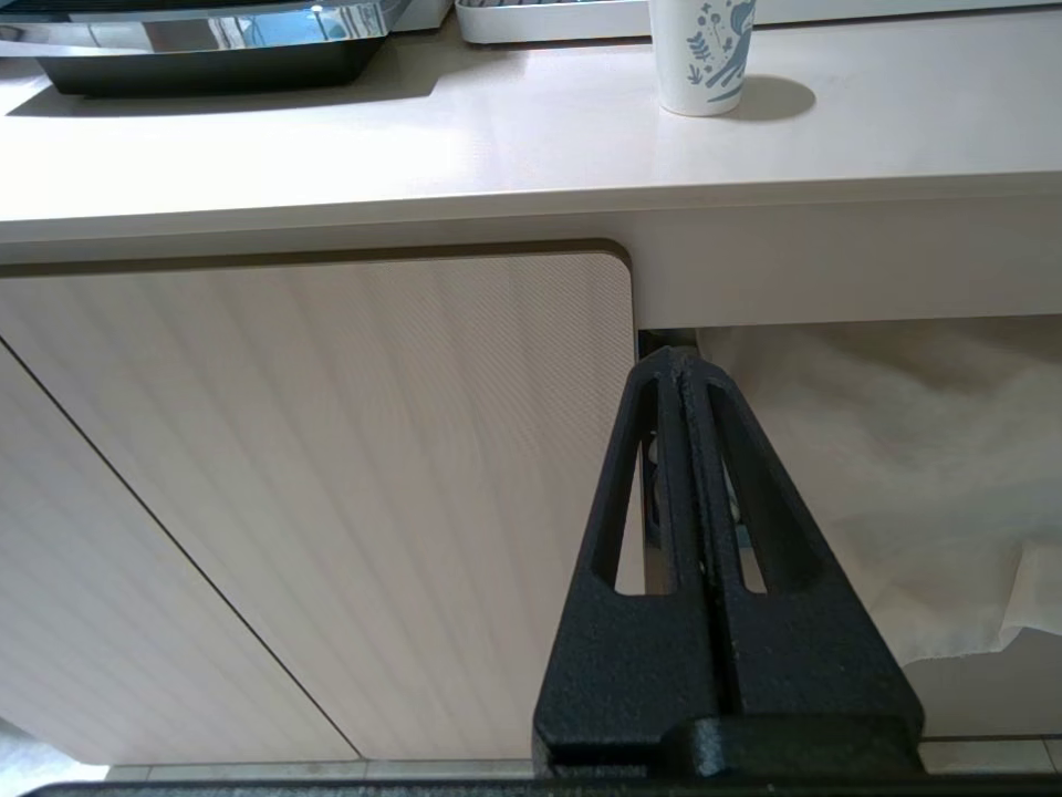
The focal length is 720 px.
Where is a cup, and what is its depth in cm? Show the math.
Pixel: (690, 92)
Edges: (655, 58), (747, 58)
Apparent size = 747 - 655 = 92 px
Physical size ≈ 5.5 cm
Depth = focal length * physical size / apparent size = 720 * 5.5 / 92 = 43.0 cm
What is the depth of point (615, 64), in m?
0.518
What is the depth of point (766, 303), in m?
0.455
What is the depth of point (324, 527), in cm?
60.3
